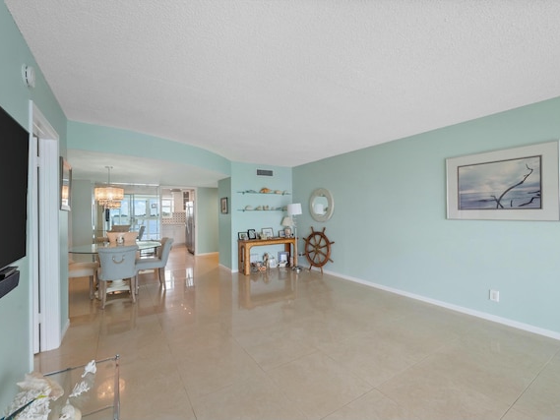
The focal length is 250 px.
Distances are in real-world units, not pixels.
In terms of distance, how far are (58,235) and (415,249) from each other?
4401 millimetres

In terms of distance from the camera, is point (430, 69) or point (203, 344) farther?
point (203, 344)

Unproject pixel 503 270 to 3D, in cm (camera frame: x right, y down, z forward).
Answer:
(255, 69, 293)

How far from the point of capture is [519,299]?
2.82 metres

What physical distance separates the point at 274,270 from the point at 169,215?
17.4ft

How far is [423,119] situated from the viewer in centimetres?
311

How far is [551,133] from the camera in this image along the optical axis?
2603 millimetres

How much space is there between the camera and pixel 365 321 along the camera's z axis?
294 centimetres

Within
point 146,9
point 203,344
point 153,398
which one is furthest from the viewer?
point 203,344

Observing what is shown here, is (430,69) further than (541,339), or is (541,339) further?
(541,339)

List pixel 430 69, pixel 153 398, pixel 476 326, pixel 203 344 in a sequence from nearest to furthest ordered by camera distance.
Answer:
pixel 153 398 < pixel 430 69 < pixel 203 344 < pixel 476 326

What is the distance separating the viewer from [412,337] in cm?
256

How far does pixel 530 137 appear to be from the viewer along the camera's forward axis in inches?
107

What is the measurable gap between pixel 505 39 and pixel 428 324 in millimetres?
2726

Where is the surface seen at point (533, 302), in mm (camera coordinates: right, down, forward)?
(2694, 986, 2725)

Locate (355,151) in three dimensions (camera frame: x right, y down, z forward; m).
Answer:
(1.37, -1.06, 4.57)

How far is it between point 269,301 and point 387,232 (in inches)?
86.0

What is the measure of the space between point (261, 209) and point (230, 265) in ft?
4.71

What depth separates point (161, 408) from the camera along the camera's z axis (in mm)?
1588

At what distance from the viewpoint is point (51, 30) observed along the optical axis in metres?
1.49

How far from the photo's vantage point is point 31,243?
163cm

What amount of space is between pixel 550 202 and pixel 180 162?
15.1 feet

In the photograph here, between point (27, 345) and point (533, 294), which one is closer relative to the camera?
point (27, 345)
